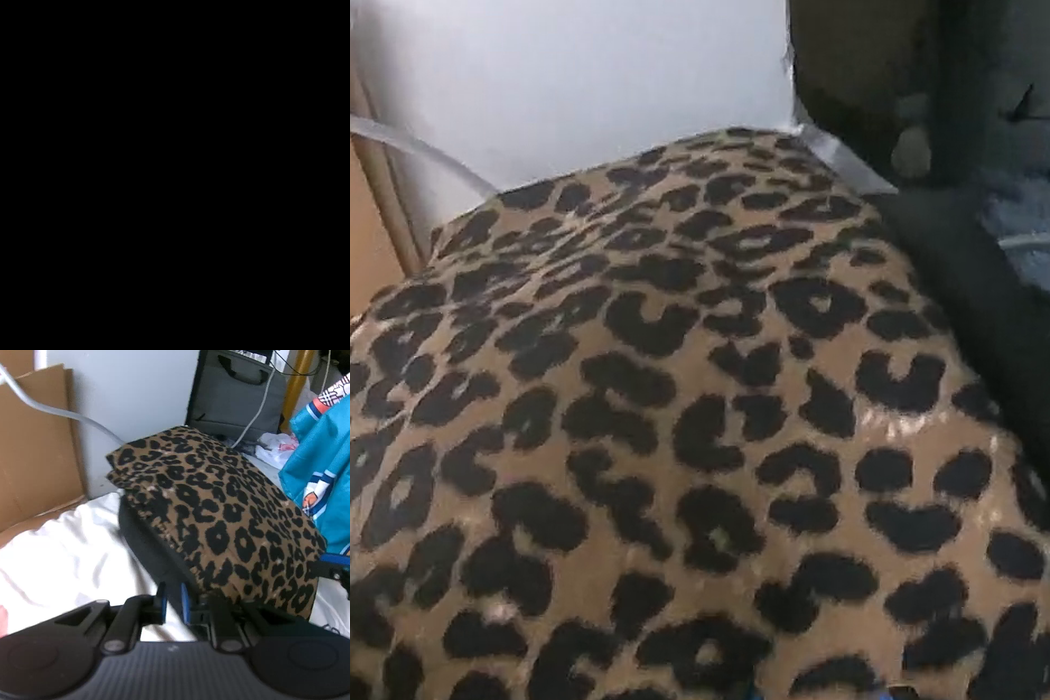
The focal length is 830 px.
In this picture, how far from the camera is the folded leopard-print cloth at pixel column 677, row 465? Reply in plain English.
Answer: The folded leopard-print cloth at pixel column 677, row 465 appears at a camera distance of 20.4 cm.
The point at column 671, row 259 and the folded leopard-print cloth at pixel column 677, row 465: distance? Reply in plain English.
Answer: The segment joining the point at column 671, row 259 and the folded leopard-print cloth at pixel column 677, row 465 has a length of 8.6 cm.
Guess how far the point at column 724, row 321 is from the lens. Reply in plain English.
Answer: The point at column 724, row 321 is at a depth of 24.5 cm.
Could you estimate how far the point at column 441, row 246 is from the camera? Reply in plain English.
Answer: Along the camera's viewing axis, the point at column 441, row 246 is 35.6 cm out.
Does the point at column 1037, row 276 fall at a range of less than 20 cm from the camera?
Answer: no
